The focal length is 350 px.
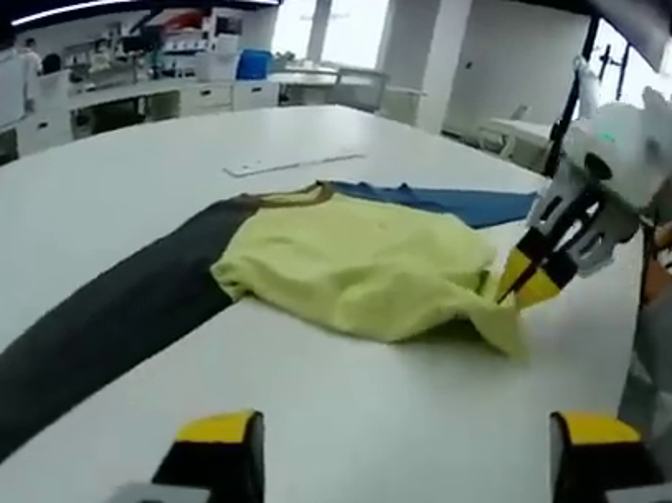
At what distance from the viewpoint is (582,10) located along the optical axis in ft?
10.043

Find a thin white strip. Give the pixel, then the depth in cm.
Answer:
(294,162), 62.9 cm

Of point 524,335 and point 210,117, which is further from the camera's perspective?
point 210,117

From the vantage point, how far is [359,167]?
640mm

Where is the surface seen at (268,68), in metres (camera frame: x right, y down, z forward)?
(-0.629, -1.530, 2.620)

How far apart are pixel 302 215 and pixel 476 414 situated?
0.992 feet

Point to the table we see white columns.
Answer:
[421, 38]

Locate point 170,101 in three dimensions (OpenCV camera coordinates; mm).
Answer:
(-1258, -1091, 2190)

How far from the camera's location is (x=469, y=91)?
186.91 inches

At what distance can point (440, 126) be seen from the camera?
4.666 m

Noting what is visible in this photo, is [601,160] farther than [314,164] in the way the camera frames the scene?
No

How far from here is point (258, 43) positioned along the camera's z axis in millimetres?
6825

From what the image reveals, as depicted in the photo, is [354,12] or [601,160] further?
[354,12]

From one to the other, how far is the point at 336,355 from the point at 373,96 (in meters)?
2.929

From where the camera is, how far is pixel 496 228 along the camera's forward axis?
1.552ft

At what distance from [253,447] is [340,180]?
1.667 ft

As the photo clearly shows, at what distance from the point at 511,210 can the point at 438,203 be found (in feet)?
0.478

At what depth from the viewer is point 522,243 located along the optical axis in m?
0.258

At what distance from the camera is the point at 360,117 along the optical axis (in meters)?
1.158
